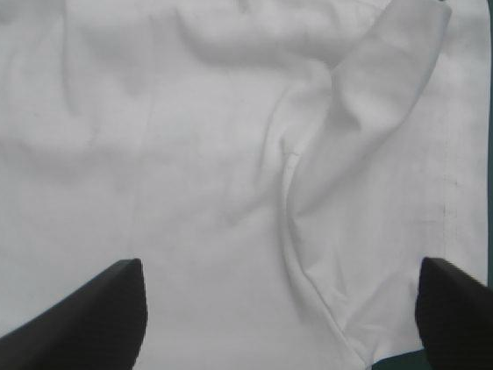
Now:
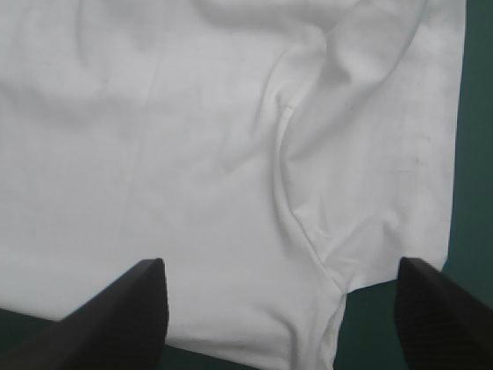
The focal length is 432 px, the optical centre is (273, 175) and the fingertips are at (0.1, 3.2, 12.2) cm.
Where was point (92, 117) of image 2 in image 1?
[85, 171]
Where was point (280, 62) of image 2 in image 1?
[282, 103]
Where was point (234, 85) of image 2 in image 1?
[233, 129]
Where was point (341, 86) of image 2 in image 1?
[350, 133]
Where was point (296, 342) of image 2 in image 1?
out of view
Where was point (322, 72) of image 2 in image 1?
[329, 113]
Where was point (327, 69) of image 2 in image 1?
[334, 112]
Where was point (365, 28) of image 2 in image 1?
[373, 67]
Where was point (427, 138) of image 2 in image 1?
[454, 182]
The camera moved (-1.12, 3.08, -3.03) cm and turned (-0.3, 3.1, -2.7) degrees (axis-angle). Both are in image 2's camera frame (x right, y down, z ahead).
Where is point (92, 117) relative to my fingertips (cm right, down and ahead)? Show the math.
Match in image 1: (85, 171)
Lens distortion: small
With the camera's turn undone = (85, 171) rotated by (0.3, -3.1, 2.7) degrees = (57, 159)
Parallax in y = 159 − 117 = 42 px
Pixels from centre = 159 − 175 = -16 px
Depth = (focal length × move down − pixels from centre × move ahead) / parallax = (432 × 3.08 − (-16) × (-3.03)) / 42 = (1330.56 − 48.48) / 42 = 1282.08 / 42 = 30.5 cm
Right of the camera = (x − centre x) × depth / focal length = (92 − 273) × 30.5 / 432 = -12.8 cm
Down from the camera = (y − centre y) × depth / focal length = (117 − 175) × 30.5 / 432 = -4.1 cm
Offset = (right, down, depth) − fingertips = (-12.8, -4.1, 30.5) − (0.1, 3.2, 12.2) = (-12.9, -7.3, 18.3) cm
Between the fingers? no
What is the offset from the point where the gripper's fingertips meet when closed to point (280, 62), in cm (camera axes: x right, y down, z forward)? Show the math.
Match in image 1: (282, 103)
Lens distortion: small
With the camera's turn undone = (282, 103) rotated by (0.3, -3.1, 2.7) degrees = (262, 101)
Parallax in y = 101 − 62 = 39 px
Pixels from centre = 101 − 175 = -74 px
Depth = (focal length × move down − pixels from centre × move ahead) / parallax = (432 × 3.08 − (-74) × (-3.03)) / 39 = (1330.56 − 224.22) / 39 = 1106.34 / 39 = 28.4 cm
Right of the camera = (x − centre x) × depth / focal length = (280 − 273) × 28.4 / 432 = 0.5 cm
Down from the camera = (y − centre y) × depth / focal length = (62 − 175) × 28.4 / 432 = -7.4 cm
Offset = (right, down, depth) − fingertips = (0.5, -7.4, 28.4) − (0.1, 3.2, 12.2) = (0.4, -10.6, 16.2) cm
Between the fingers? no
